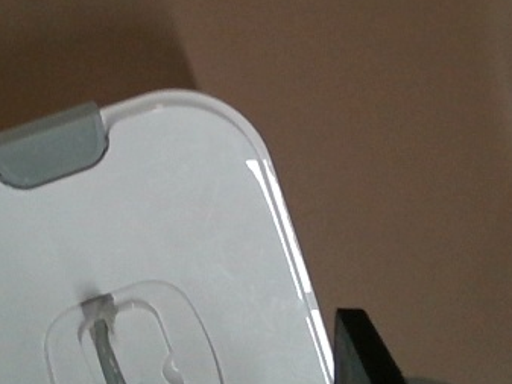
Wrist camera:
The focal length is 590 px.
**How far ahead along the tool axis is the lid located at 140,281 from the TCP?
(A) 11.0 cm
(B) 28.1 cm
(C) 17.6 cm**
C

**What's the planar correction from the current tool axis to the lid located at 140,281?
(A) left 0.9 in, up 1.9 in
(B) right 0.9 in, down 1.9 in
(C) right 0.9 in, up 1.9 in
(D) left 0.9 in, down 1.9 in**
D

